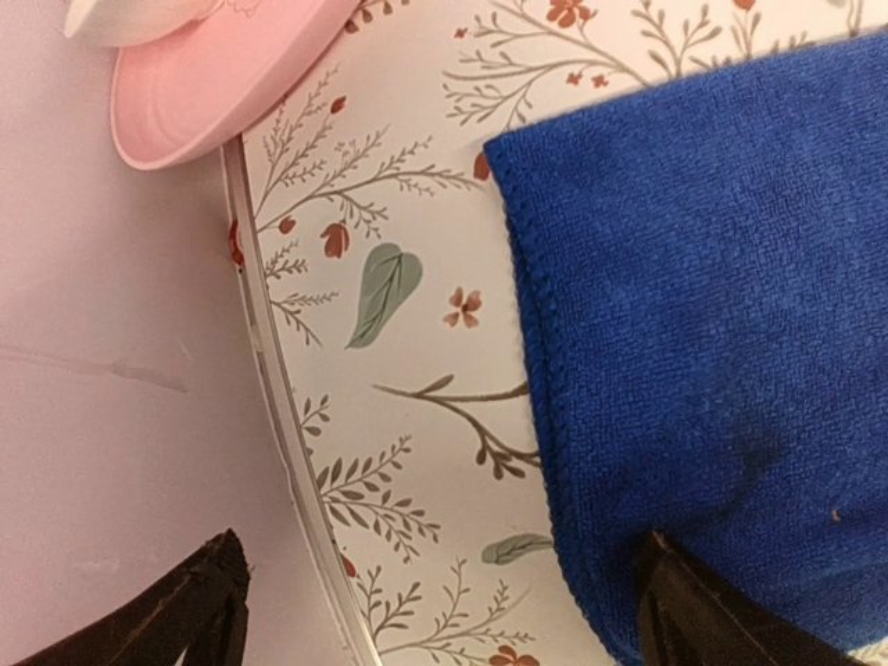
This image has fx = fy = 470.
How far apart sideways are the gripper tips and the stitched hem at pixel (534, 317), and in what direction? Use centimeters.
2.1 centimeters right, more or less.
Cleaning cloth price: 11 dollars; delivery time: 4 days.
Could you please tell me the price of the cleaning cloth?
It is 11 dollars.
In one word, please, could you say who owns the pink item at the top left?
Unknown
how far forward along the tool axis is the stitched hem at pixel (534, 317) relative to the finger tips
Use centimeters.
3.5 centimeters more.
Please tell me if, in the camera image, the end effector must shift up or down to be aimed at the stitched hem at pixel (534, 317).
Go up.
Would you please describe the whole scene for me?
A blue cloth lies on a white surface decorated with reddish flowers, brown sprigs and green leaves. A pink, curved item sits at the top left, above a plain pale area beyond the surface's edge. Two dark gripper fingertips reach in from the bottom of the picture.
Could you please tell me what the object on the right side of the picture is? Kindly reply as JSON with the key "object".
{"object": "blue cloth"}
